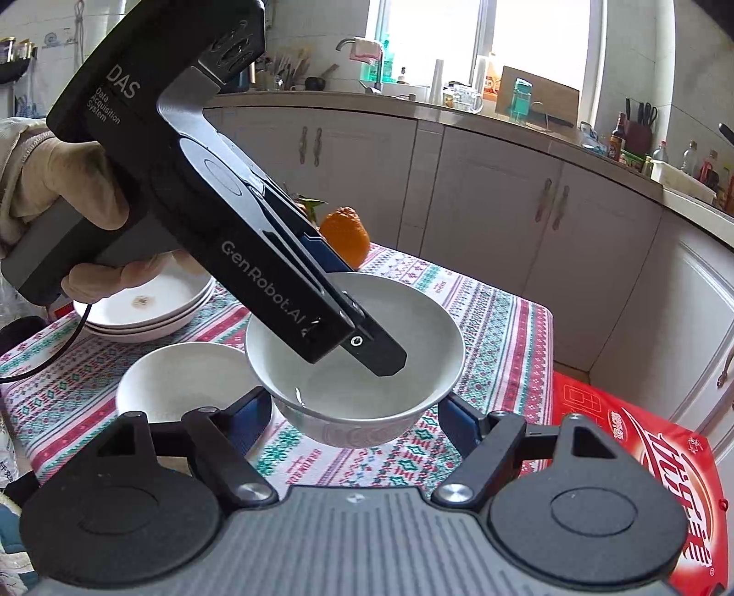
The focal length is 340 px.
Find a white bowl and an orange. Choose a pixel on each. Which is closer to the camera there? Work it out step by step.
White bowl: pixel (347, 406), depth ≈ 16.4 cm
Orange: pixel (342, 228), depth ≈ 47.0 cm
Compare the depths: 16.4 < 47.0
Answer: white bowl
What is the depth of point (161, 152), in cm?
8.2
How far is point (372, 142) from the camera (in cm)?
103.3
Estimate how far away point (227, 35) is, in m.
0.081
